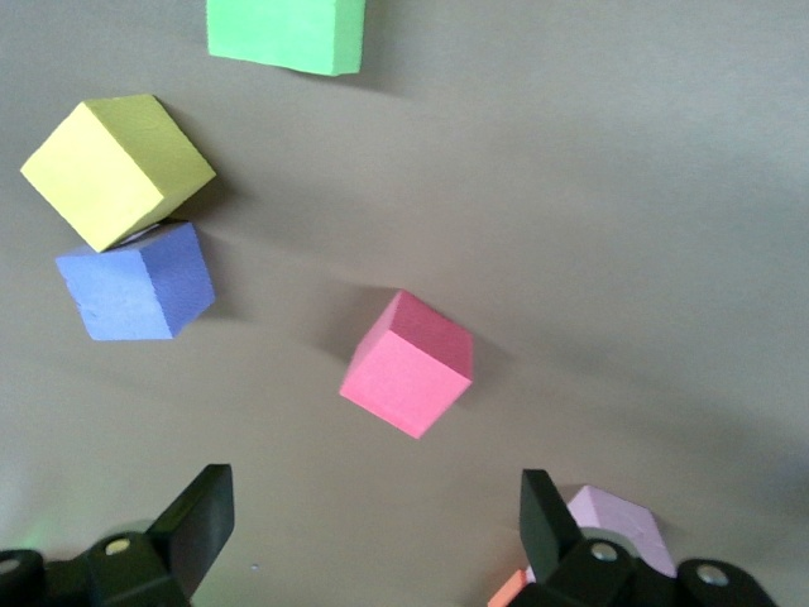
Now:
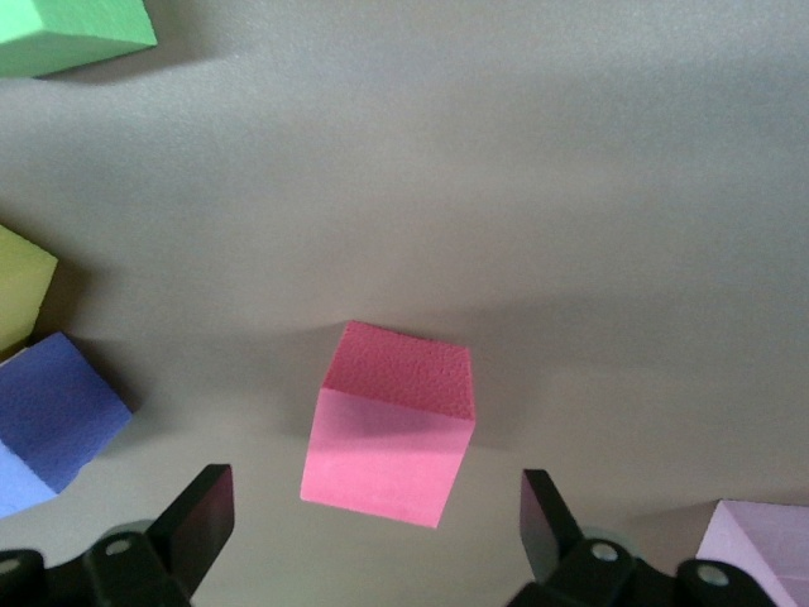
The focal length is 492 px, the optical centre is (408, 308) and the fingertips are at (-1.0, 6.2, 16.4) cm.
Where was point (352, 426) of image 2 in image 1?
[393, 358]
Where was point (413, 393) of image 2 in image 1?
[438, 352]
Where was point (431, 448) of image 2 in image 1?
[436, 389]
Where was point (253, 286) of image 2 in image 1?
[343, 242]
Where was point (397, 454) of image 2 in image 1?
[413, 385]
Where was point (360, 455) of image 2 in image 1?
[390, 379]
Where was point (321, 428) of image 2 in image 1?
[375, 353]
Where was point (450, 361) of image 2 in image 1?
[461, 338]
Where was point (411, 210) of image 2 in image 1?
[470, 230]
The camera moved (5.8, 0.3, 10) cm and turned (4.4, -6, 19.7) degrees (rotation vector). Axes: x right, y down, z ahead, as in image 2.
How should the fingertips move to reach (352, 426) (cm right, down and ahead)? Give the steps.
In image 1: (393, 358)
Lens distortion: small
Corrected for the turn = (393, 358) rotated by (-4.4, 6, -19.7) degrees = (468, 389)
Disparity in x = 468 − 352 = 116 px
Pixels from centre = 468 − 408 = 60 px
Depth = (focal length × move right − pixels from centre × move ahead) ÷ disparity = (492 × 5.8 − 60 × 10) ÷ 116 = (2853.6 − 600) ÷ 116 = 2253.6 ÷ 116 = 19.4 cm
Right of the camera = (x − centre x) × depth ÷ focal length = (352 − 408) × 19.4 ÷ 492 = -2.2 cm
Down from the camera = (y − centre y) × depth ÷ focal length = (426 − 308) × 19.4 ÷ 492 = 4.7 cm
Offset = (right, down, depth) − fingertips = (-2.2, 4.7, 19.4) − (-1.0, 6.2, 16.4) = (-1.2, -1.5, 3.0) cm
Would the fingertips close on that exact spot? no
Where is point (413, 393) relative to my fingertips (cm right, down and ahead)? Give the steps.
In image 1: (438, 352)
Lens distortion: small
Corrected for the turn = (438, 352) rotated by (-4.4, 6, -19.7) degrees = (510, 369)
Disparity in x = 510 − 413 = 97 px
Pixels from centre = 510 − 408 = 102 px
Depth = (focal length × move right − pixels from centre × move ahead) ÷ disparity = (492 × 5.8 − 102 × 10) ÷ 97 = (2853.6 − 1020) ÷ 97 = 1833.6 ÷ 97 = 18.9 cm
Right of the camera = (x − centre x) × depth ÷ focal length = (413 − 408) × 18.9 ÷ 492 = 0.2 cm
Down from the camera = (y − centre y) × depth ÷ focal length = (393 − 308) × 18.9 ÷ 492 = 3.3 cm
Offset = (right, down, depth) − fingertips = (0.2, 3.3, 18.9) − (-1.0, 6.2, 16.4) = (1.2, -2.9, 2.5) cm
Would the fingertips close on that exact spot? no
